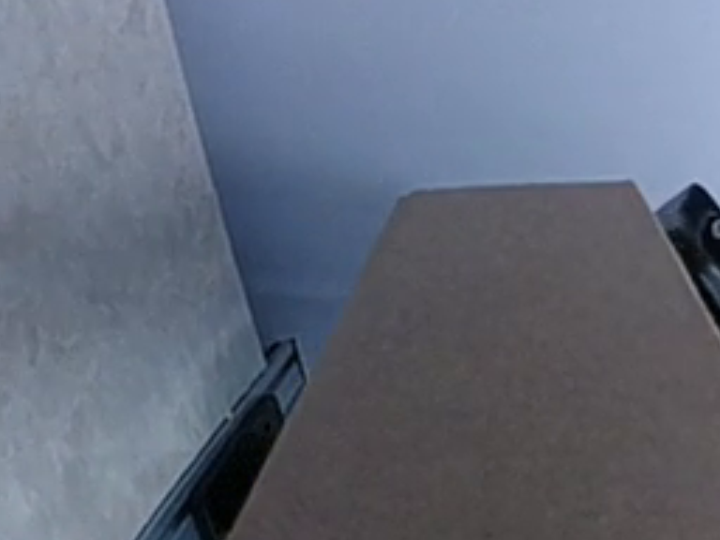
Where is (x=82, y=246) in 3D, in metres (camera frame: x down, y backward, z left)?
(-0.016, -0.547, 0.156)

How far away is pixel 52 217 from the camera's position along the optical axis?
1.697ft

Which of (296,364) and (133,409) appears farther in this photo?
(296,364)

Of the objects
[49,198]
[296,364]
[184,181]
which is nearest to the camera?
[49,198]

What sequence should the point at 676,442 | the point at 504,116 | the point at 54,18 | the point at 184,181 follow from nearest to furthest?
the point at 676,442 → the point at 54,18 → the point at 184,181 → the point at 504,116

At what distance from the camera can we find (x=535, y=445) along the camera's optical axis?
95 mm

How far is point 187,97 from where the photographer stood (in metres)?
0.77

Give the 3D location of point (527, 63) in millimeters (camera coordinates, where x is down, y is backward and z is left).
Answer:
(-171, -797, -132)

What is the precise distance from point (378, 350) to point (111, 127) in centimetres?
52.9

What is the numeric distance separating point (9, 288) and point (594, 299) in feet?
1.24

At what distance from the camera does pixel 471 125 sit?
812 millimetres

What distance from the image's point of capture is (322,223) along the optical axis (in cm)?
84.5

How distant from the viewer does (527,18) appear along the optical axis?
0.79 meters

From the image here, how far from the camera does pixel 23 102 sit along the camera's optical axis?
51.2cm

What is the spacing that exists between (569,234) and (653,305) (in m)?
0.04

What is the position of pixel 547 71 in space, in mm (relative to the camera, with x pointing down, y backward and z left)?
(-164, -796, -149)

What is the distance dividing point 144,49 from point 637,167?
403mm

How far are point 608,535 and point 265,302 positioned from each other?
2.609 ft

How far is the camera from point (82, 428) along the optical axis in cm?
49.3

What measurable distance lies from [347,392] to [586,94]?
28.47 inches

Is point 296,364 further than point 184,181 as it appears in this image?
Yes

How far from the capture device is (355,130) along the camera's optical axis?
825 mm

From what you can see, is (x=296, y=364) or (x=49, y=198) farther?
(x=296, y=364)
